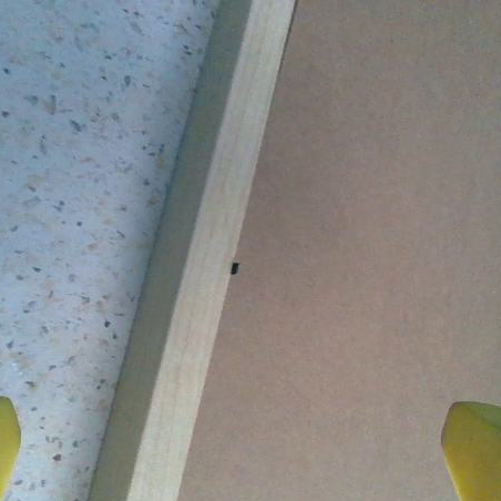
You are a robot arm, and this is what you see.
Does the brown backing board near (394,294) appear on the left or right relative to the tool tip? right
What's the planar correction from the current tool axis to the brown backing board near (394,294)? Right: 0.089 meters, down: 0.047 meters.
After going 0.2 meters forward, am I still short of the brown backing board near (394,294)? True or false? False.
